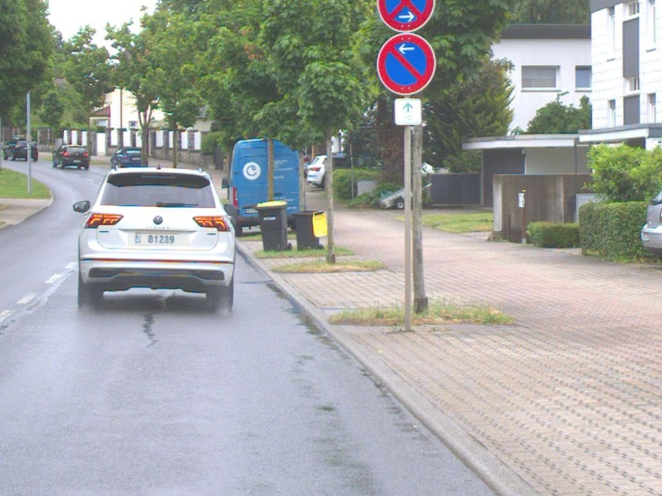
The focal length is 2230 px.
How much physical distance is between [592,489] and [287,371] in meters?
6.92

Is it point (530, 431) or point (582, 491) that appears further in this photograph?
point (530, 431)

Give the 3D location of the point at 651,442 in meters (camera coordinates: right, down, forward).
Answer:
(1.72, 1.03, 12.00)

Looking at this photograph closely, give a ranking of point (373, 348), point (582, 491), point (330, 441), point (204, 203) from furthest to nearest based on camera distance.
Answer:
point (204, 203)
point (373, 348)
point (330, 441)
point (582, 491)

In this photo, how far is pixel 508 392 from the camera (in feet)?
49.1

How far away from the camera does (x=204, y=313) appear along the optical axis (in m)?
23.8

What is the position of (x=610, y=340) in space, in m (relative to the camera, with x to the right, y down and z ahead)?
(2.40, 0.79, 19.16)

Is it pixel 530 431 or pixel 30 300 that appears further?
pixel 30 300

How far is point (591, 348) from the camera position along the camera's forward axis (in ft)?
60.9

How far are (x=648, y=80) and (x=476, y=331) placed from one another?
148ft

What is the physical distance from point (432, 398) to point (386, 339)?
4969 millimetres

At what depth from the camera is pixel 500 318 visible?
2226 centimetres

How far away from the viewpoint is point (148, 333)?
67.6 feet

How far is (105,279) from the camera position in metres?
25.0

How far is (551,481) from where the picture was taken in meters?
10.8

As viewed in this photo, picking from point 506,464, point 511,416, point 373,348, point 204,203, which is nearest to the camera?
point 506,464

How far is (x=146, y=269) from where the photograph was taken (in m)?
24.7

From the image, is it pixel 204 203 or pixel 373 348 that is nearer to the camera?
pixel 373 348

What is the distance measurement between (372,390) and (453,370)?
60.5 inches

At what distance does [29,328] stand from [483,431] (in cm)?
901

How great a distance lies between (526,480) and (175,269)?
1408 centimetres

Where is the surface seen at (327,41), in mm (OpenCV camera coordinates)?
(-62, -3409, 36938)

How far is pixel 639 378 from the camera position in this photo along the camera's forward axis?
15687 mm
